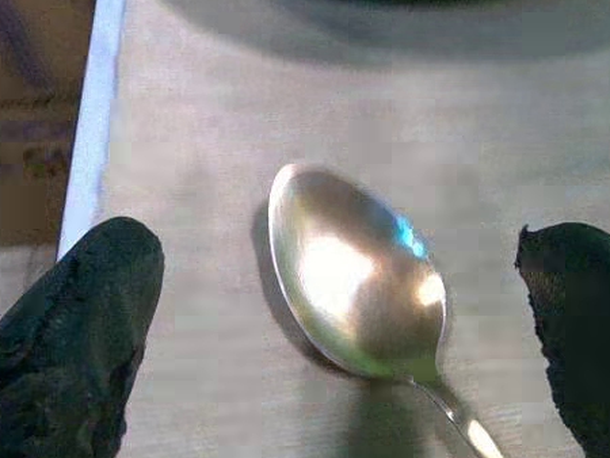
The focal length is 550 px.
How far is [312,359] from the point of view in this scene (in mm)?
140

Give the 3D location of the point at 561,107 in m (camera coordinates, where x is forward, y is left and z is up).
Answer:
(0.187, -0.089, 0.042)

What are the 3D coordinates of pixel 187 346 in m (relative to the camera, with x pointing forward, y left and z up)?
(0.141, 0.030, -0.030)

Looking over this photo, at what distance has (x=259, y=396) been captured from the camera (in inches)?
5.32

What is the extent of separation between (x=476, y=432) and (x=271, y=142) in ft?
0.339

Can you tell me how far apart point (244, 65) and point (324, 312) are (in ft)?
0.332

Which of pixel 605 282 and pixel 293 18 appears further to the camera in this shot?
pixel 293 18

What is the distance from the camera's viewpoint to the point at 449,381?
0.136 metres

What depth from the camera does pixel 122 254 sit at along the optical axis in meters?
0.086

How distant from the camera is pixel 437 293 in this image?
0.486 feet

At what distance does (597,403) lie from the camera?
0.079m

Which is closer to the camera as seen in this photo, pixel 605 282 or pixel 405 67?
pixel 605 282

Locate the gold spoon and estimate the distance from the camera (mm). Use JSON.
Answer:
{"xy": [359, 282], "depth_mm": 149}

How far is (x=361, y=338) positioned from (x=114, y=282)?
7.7 centimetres

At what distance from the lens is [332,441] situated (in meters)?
0.130

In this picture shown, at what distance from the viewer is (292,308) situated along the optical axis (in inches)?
5.74

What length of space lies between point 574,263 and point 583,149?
0.108 m

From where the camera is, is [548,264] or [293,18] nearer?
[548,264]
